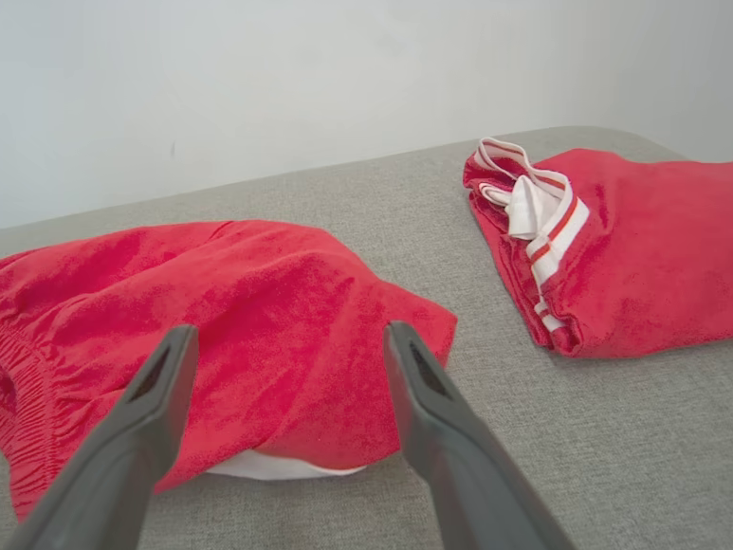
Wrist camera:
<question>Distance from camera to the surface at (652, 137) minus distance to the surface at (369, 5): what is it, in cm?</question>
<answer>Roughly 14.2 centimetres farther from the camera.</answer>
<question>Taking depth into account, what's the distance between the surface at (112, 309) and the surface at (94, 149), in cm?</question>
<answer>About 49.9 centimetres.</answer>
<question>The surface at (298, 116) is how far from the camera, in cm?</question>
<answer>62.5 centimetres, roughly.</answer>
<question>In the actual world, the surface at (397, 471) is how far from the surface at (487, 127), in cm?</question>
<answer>My estimate is 57.5 centimetres.</answer>
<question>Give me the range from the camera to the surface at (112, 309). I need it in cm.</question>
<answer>Approximately 20.6 centimetres.</answer>
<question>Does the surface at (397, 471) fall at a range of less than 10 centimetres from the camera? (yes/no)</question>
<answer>No.</answer>
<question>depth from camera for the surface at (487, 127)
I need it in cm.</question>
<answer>About 67.1 centimetres from the camera.</answer>
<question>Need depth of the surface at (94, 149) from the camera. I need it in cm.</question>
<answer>Around 60.0 centimetres.</answer>
